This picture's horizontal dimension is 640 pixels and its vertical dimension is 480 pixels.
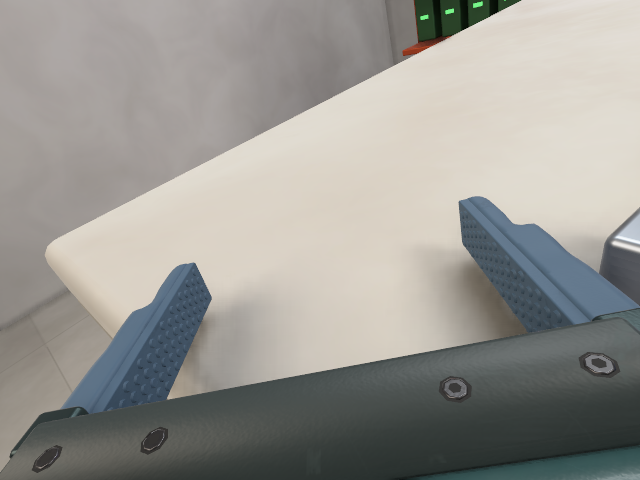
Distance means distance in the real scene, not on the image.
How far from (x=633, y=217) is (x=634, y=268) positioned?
0.017m

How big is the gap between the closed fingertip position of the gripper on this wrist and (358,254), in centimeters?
2.8

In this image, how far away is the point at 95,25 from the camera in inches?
73.14

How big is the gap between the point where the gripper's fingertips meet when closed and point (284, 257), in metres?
0.043

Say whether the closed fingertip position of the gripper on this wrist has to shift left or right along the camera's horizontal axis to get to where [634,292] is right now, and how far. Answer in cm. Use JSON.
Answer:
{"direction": "right", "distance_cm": 8.4}

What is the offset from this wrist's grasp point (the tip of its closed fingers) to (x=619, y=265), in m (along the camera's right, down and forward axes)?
(0.080, 0.002, -0.053)

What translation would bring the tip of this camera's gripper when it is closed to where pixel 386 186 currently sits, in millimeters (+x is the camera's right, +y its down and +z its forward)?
(40, -39, 77)

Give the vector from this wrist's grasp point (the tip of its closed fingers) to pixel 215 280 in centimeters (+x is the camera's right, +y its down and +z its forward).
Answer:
(-5.7, 1.6, 3.6)

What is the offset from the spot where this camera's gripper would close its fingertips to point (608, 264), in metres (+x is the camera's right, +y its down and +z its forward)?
(0.079, 0.002, -0.051)

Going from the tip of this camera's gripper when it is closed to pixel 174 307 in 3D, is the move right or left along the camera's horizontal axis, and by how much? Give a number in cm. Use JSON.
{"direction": "left", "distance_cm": 5.5}

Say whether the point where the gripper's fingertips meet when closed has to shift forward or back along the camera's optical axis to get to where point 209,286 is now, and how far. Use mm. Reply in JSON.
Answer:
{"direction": "forward", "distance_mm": 33}

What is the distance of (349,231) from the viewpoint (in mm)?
195

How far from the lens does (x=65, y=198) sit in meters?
1.909

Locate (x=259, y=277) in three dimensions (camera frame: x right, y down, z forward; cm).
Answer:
(-3.0, 1.9, 18.1)

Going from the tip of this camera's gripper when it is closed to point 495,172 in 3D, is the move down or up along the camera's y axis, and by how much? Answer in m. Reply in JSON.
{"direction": "up", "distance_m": 0.044}

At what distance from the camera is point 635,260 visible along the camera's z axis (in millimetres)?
96

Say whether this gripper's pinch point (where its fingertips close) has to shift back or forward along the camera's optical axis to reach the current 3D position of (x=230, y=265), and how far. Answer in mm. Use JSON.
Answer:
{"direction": "forward", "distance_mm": 45}

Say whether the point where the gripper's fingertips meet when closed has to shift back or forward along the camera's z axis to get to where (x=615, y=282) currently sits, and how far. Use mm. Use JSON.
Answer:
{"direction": "back", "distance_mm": 50}

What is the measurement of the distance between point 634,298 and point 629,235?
18 millimetres
